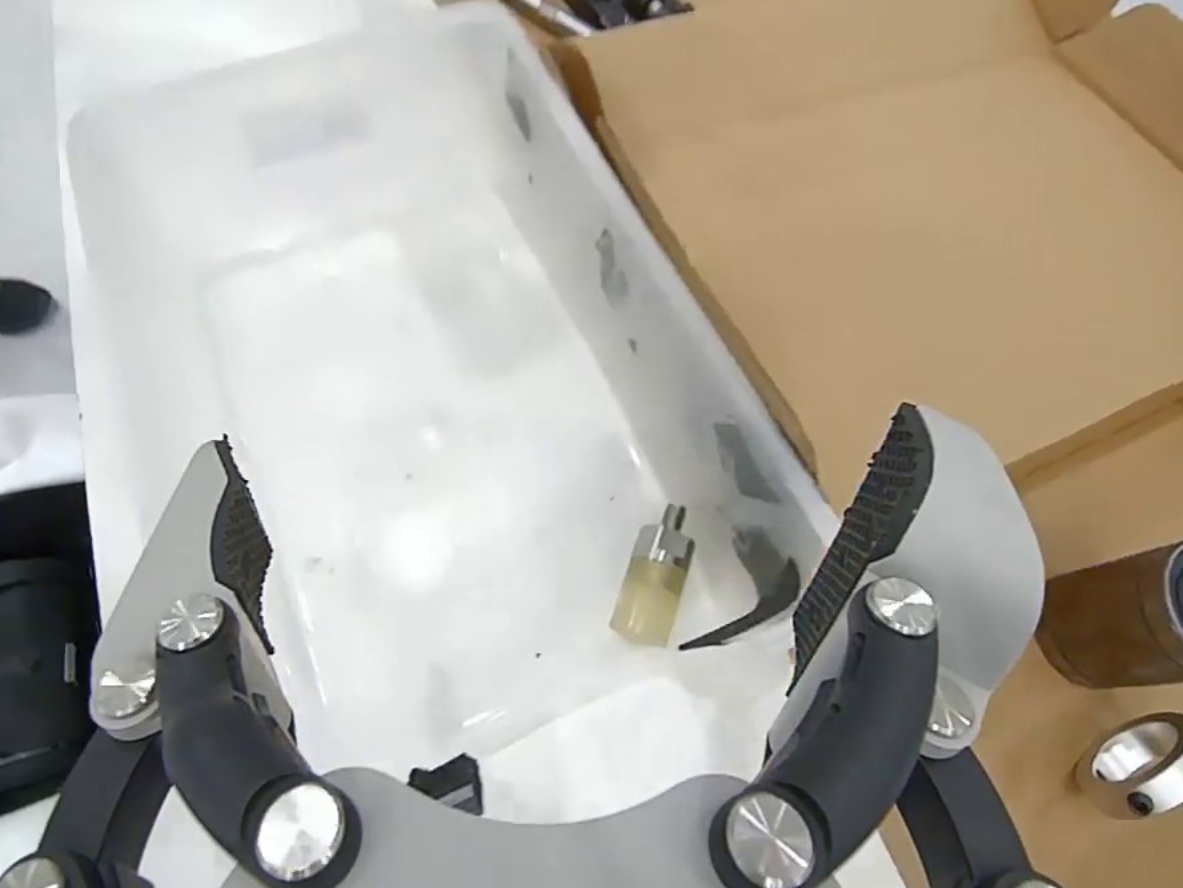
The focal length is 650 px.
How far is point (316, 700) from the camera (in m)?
0.26
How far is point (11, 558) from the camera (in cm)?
67.6
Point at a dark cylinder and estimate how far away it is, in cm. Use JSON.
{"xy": [1173, 606], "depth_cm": 21.5}
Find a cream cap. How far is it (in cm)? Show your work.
Pixel: (654, 583)
Endpoints: (635, 643), (678, 506)
Size in the image = sqrt((678 - 635)**2 + (643 - 506)**2) = 144 px
Physical size ~ 5.9 cm
Distance = focal length * physical size / size in the image = 650 * 5.9 / 144 = 26.6 cm
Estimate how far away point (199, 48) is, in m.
0.42
